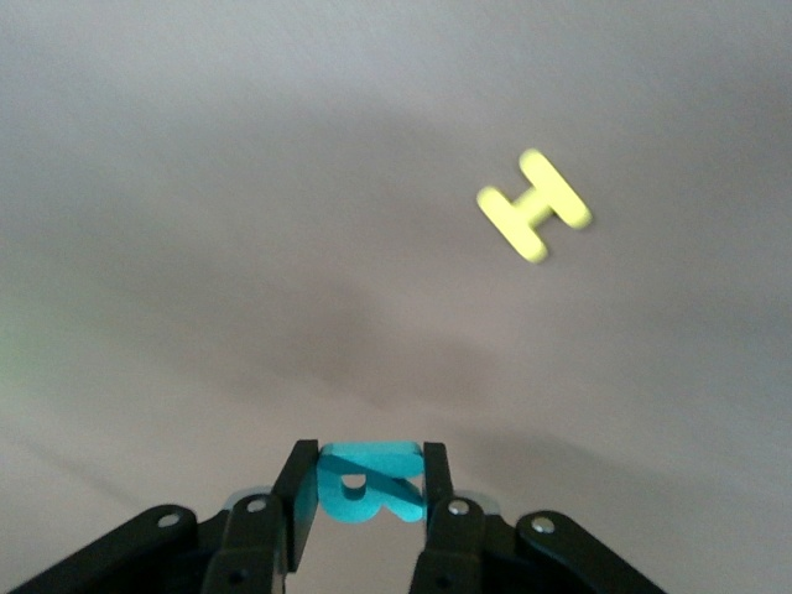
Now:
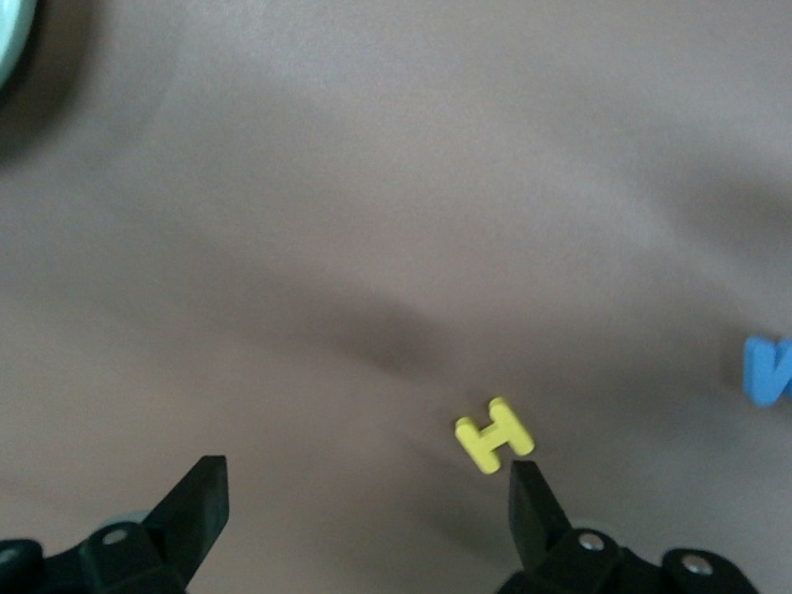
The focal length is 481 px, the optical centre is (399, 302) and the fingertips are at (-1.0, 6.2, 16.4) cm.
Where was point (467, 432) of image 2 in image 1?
[495, 203]
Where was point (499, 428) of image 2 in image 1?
[536, 191]
